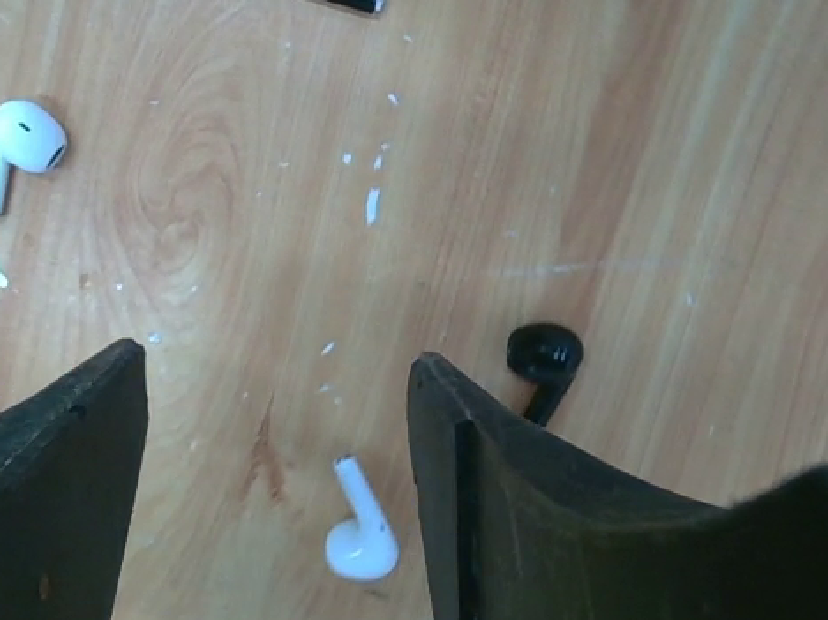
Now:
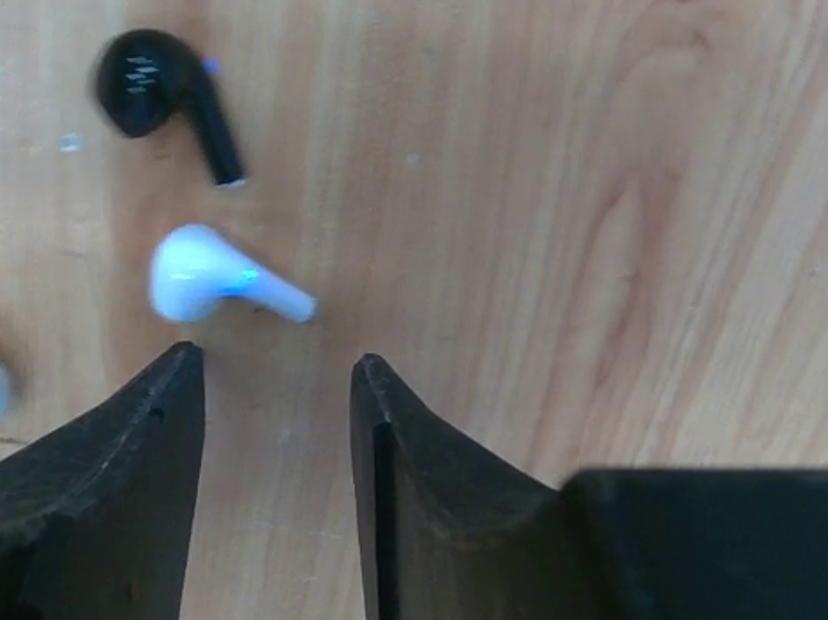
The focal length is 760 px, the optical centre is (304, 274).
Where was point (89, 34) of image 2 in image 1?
[509, 320]
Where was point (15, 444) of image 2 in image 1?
[375, 595]
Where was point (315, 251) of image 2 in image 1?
hidden
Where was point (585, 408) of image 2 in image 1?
out of view
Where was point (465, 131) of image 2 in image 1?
[753, 416]
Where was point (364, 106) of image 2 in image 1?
[683, 389]
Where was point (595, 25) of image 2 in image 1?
out of view
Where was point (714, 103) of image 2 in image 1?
out of view
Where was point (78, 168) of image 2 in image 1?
hidden
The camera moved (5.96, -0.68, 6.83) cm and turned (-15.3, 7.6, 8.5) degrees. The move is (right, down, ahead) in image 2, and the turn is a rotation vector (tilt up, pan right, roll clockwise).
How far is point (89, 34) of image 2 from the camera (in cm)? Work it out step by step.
In image 1: (509, 320)
Lens distortion: small
Without the rotation = (509, 320) rotated by (15.3, -7.6, -8.5) degrees = (397, 93)
Parallax in x = 397 - 89 = 308 px
Pixels from centre = 397 - 304 = 93 px
Depth = (focal length · move right - pixels from centre · move ahead) / parallax = (760 · 5.96 - 93 · 6.83) / 308 = (4529.6 - 635.19) / 308 = 3894.41 / 308 = 12.6 cm
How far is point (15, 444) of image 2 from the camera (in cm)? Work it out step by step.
In image 1: (375, 595)
Lens distortion: small
Without the rotation = (375, 595) rotated by (15.3, -7.6, -8.5) degrees = (301, 369)
Parallax in x = 301 - 15 = 286 px
Pixels from centre = 301 - 304 = -3 px
Depth = (focal length · move right - pixels from centre · move ahead) / parallax = (760 · 5.96 - (-3) · 6.83) / 286 = (4529.6 - (-20.49)) / 286 = 4550.09 / 286 = 15.9 cm
